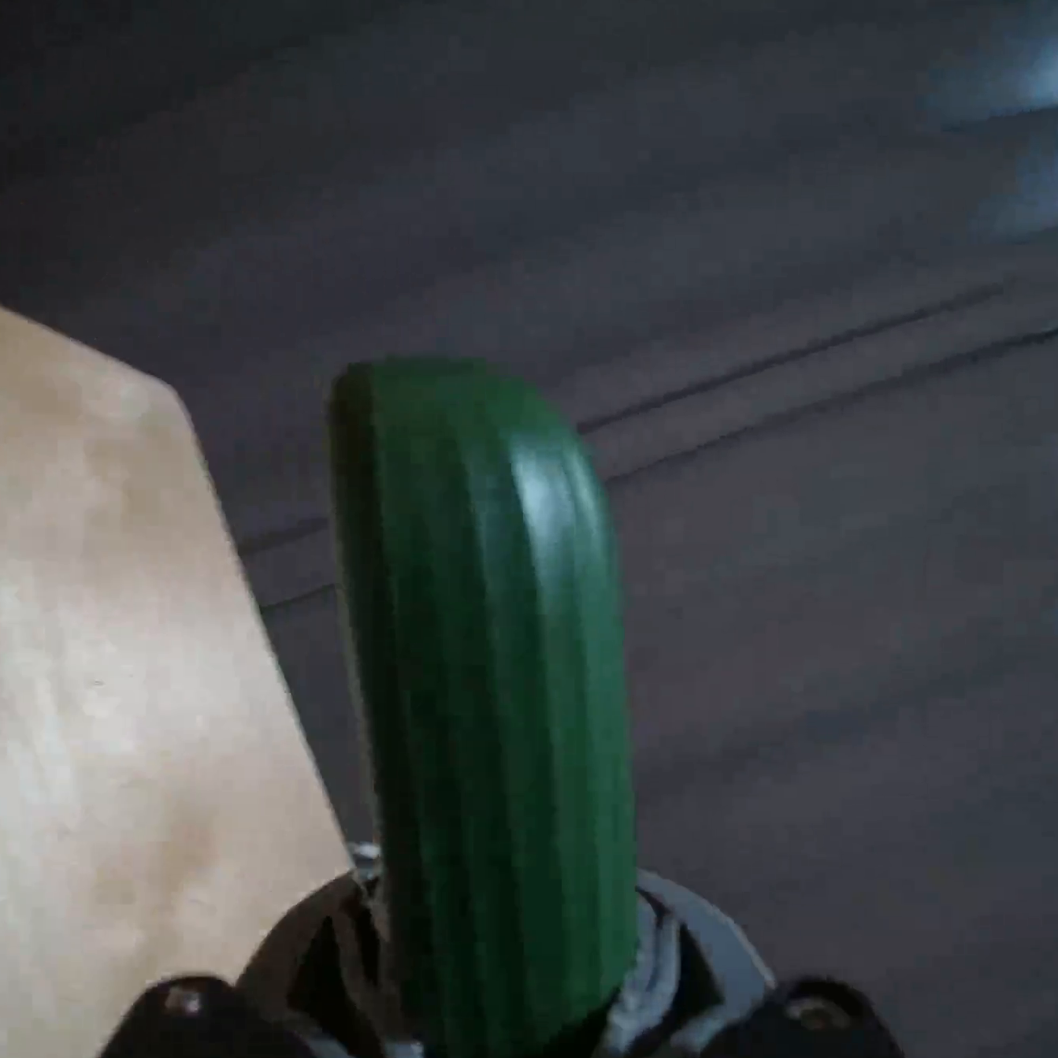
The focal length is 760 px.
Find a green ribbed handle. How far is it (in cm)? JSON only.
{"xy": [469, 506], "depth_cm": 7.0}
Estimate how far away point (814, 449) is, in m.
1.078
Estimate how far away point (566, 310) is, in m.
1.049
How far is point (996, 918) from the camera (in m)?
1.110
